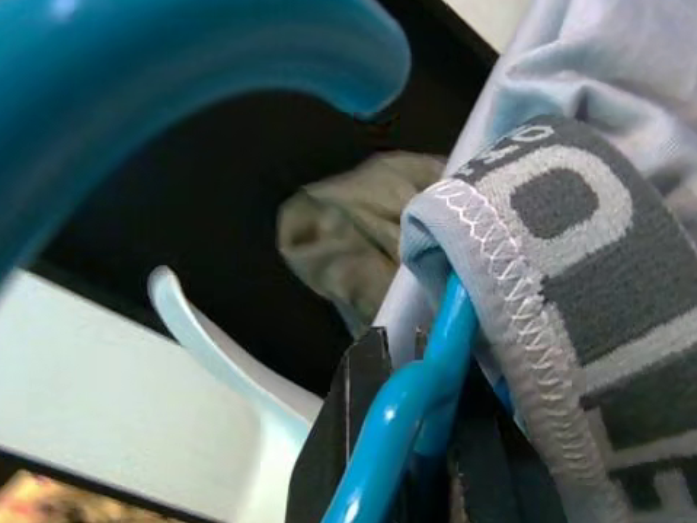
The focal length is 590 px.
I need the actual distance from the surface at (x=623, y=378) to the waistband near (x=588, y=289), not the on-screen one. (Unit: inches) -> Around 0.5 in
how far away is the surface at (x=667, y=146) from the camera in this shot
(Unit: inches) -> Around 4.3 in
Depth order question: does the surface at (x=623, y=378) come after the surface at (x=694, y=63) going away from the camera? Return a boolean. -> False
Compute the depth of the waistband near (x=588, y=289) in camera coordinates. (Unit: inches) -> Around 3.3 in
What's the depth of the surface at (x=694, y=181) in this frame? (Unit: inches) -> Around 4.2 in
